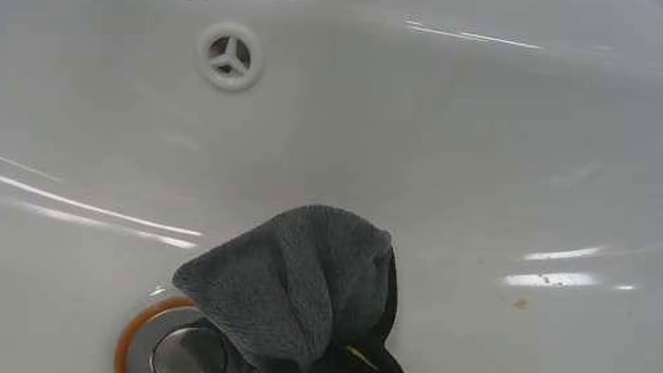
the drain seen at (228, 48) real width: 1.0 inches
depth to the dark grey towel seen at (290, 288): 7.1 inches
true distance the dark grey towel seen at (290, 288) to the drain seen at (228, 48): 3.9 inches
